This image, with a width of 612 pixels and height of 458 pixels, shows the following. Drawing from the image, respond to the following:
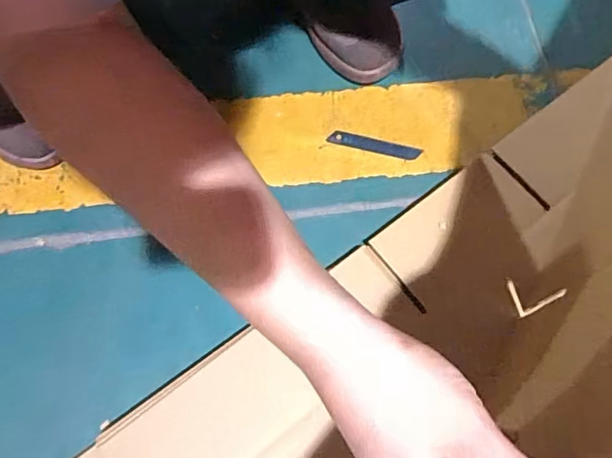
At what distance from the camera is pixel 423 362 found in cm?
21.5

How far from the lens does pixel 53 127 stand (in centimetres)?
27.5

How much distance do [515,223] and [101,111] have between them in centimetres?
40.4

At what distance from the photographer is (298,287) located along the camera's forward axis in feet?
0.75

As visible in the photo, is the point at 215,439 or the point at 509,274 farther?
the point at 509,274

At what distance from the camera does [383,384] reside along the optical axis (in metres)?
0.21

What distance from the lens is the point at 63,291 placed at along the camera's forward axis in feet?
1.72

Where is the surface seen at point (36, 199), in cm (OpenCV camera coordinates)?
(-27.5, -3.0, 53.3)

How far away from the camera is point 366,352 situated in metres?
0.22

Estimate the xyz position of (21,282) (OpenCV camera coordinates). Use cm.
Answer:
(-28.3, 5.4, 52.0)

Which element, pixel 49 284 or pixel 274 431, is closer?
pixel 274 431

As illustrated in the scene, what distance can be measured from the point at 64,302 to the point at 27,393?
0.09m

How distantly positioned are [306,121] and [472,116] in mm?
188

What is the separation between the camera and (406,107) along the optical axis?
1.941 feet

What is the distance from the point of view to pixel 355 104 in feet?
1.94

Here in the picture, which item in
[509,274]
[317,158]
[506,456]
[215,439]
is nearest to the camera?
[506,456]

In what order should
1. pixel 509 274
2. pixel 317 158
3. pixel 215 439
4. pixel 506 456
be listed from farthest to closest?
1. pixel 317 158
2. pixel 509 274
3. pixel 215 439
4. pixel 506 456

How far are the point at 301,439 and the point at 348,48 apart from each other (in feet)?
1.35

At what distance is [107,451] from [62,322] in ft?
0.48

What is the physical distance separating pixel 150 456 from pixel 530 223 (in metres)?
0.41

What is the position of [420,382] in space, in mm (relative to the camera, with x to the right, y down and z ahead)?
(46, 62, 211)

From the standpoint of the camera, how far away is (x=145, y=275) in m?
0.52

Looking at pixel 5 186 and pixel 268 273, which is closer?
pixel 268 273
